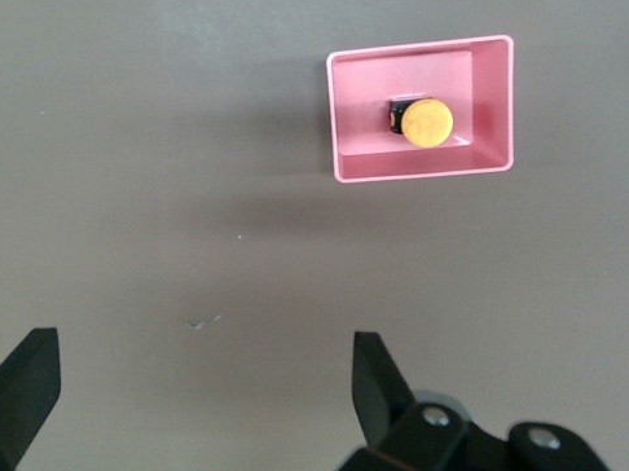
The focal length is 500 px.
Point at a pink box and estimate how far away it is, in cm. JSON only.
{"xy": [466, 73], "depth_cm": 46.3}
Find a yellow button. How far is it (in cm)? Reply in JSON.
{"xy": [429, 118], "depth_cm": 39.2}
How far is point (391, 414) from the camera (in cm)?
11.3
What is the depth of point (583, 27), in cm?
44.7
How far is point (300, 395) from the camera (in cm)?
54.9
